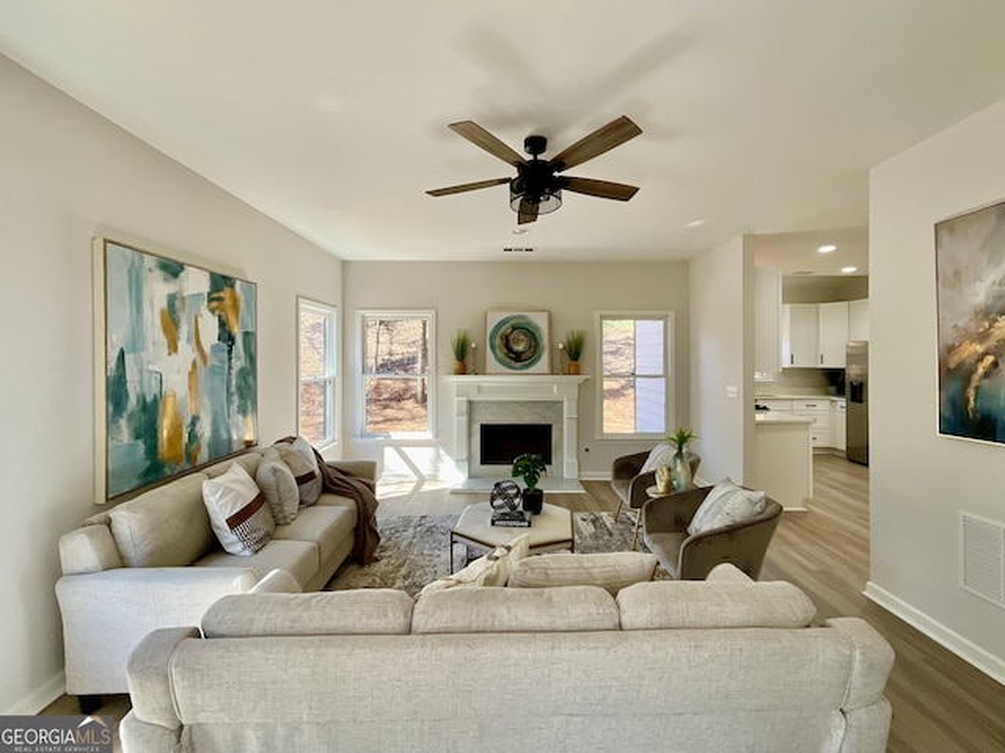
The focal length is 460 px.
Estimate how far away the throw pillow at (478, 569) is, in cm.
162.0
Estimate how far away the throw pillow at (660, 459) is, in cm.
376.0
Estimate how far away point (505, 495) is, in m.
3.141
